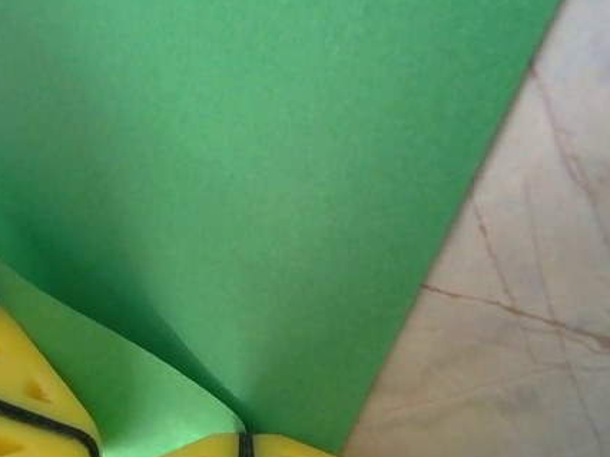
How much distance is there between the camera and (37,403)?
0.087 meters

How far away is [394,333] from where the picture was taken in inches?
2.92

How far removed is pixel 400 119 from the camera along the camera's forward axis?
0.213 feet

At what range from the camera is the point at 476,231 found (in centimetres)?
6.4

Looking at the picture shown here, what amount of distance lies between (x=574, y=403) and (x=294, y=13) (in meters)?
0.054

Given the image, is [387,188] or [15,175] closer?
[387,188]

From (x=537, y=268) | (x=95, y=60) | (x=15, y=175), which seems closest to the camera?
(x=537, y=268)

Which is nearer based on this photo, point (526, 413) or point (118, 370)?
point (526, 413)

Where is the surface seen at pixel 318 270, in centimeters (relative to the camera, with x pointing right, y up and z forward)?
(0.2, -0.6, 7.7)

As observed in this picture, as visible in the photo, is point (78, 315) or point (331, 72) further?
point (78, 315)

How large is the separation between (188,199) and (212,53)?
22 mm

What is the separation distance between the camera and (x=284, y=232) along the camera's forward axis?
78 millimetres

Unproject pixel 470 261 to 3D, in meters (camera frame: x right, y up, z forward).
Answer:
(0.018, -0.004, 0.066)

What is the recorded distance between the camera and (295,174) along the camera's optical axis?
74 millimetres

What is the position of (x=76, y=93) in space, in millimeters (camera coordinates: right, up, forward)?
(-39, 23, 92)

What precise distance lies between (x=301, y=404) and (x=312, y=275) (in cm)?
2.2

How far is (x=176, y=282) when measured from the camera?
92 mm

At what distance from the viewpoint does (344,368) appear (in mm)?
80

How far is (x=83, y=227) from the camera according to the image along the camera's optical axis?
0.101m

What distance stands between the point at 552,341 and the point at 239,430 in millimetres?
51

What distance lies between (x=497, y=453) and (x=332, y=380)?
2.3 cm

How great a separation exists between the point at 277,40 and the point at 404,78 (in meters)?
0.017

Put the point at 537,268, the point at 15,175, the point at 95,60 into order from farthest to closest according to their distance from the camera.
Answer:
1. the point at 15,175
2. the point at 95,60
3. the point at 537,268
